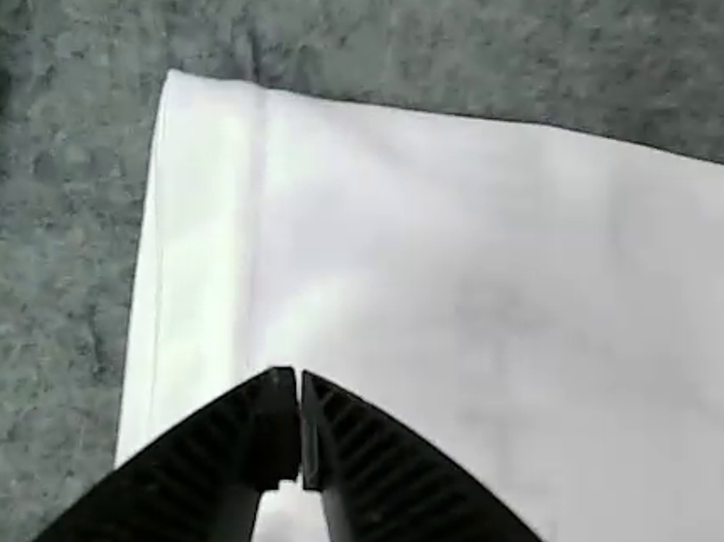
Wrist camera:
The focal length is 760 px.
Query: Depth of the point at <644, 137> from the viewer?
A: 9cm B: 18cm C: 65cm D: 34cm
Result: B
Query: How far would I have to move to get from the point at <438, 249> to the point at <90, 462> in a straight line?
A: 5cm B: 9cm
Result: B
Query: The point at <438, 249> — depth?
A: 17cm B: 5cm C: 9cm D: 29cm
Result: A
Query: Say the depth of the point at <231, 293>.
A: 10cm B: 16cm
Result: B
